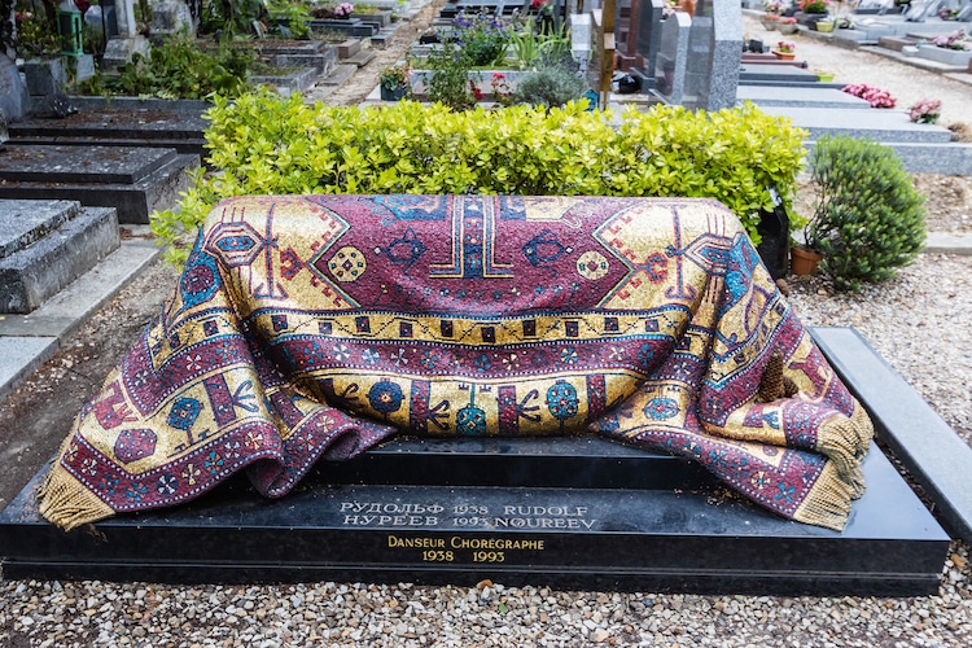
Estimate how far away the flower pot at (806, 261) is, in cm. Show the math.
Edges: (790, 258), (822, 258)
Physical span ≈ 25.2 cm
Apparent span = 822 − 790 = 32 px
Focal length ≈ 840 px
Depth = focal length × physical span ÷ apparent span = 840 × 25.2 ÷ 32 = 661.5 cm
